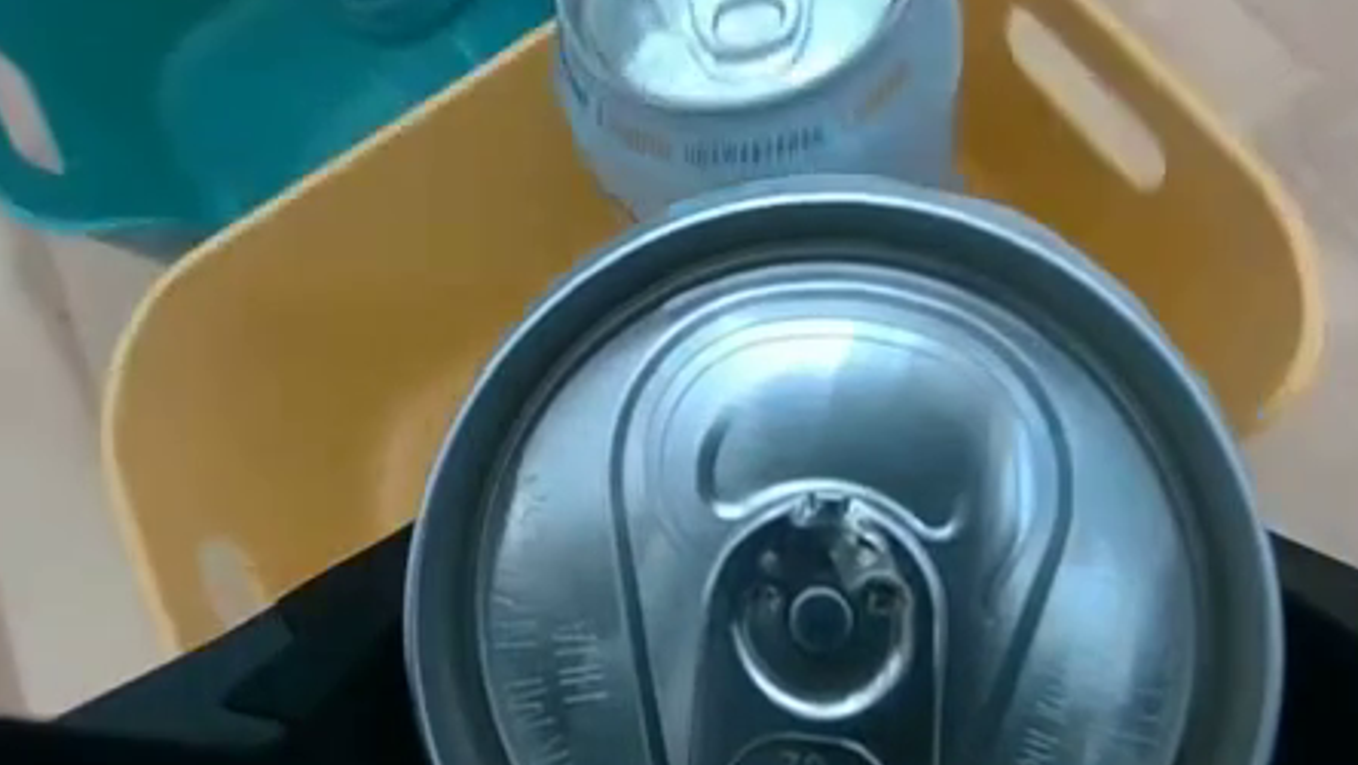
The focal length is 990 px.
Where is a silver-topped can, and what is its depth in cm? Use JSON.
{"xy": [845, 619], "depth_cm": 7.0}
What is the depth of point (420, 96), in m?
0.31
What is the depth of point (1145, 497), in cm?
7.2
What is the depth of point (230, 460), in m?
0.22
